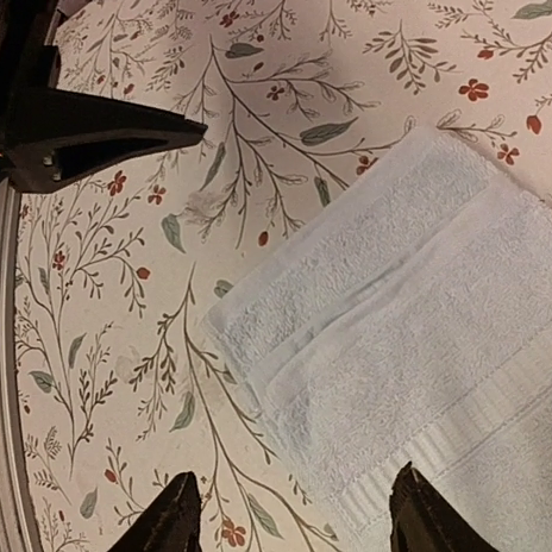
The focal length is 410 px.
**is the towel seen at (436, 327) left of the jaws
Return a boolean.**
False

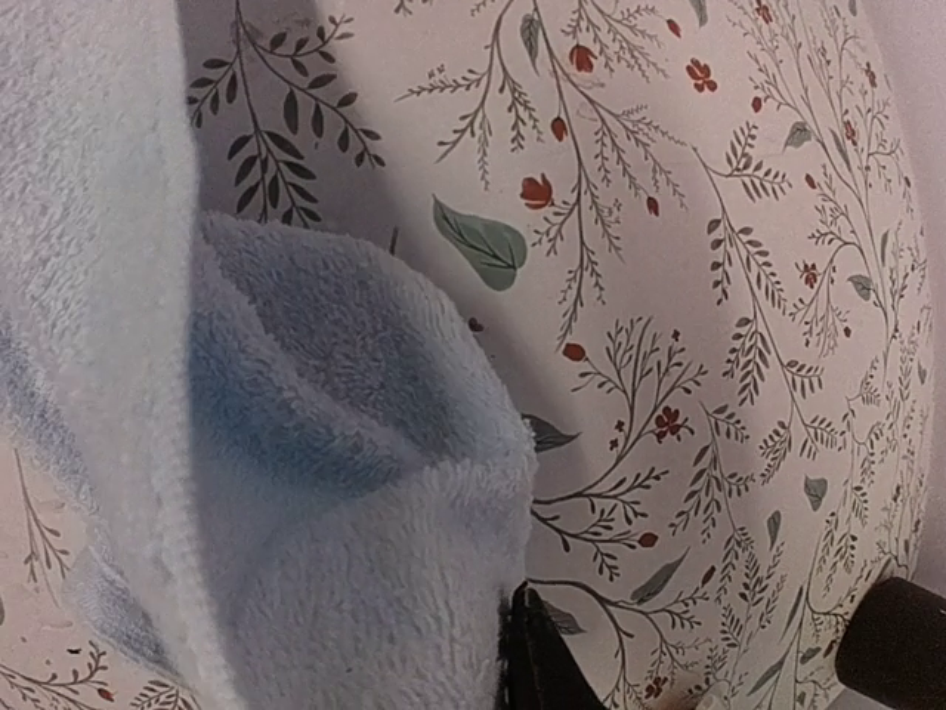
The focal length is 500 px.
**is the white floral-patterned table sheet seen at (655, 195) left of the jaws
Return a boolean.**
False

